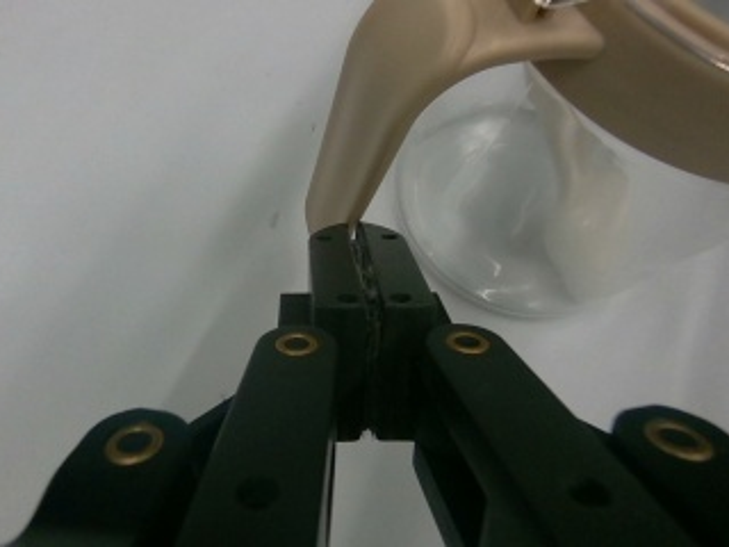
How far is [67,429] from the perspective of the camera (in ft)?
0.386

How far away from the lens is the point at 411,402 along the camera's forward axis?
8.4cm

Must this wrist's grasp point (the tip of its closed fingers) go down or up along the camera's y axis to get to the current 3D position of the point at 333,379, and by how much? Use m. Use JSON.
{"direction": "down", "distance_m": 0.019}

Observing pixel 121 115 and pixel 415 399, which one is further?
pixel 121 115

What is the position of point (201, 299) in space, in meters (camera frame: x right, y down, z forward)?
(-0.046, 0.007, 0.135)

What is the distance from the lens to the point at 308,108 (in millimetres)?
165

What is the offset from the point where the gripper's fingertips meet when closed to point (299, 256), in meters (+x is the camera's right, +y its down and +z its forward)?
(-0.014, 0.000, 0.038)

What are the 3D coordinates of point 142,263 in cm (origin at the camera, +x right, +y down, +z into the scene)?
(-6.3, -0.3, 13.5)

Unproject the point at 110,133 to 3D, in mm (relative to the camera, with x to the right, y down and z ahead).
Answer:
(-80, -44, 148)

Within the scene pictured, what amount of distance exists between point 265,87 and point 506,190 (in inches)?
3.45

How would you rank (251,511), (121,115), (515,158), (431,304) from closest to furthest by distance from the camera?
(251,511) < (431,304) < (121,115) < (515,158)

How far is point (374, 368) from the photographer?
0.084 m

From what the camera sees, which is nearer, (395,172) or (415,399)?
(415,399)

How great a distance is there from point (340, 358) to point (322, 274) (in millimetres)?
17

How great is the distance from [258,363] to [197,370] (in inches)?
2.64

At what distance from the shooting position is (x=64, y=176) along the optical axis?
14.0 cm

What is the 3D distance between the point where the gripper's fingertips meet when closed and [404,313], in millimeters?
30

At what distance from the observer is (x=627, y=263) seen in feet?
0.546

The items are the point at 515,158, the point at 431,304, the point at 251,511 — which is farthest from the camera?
the point at 515,158

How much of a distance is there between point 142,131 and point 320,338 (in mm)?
112

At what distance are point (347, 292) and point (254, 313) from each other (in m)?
0.058

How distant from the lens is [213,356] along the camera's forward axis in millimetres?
131

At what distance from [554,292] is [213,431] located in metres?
0.123

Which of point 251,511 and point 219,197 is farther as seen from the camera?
point 219,197

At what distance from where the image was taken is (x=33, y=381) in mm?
119

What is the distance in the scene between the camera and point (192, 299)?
13.5cm

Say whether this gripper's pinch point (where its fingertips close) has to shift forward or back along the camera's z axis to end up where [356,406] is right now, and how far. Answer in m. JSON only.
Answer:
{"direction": "back", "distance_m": 0.023}
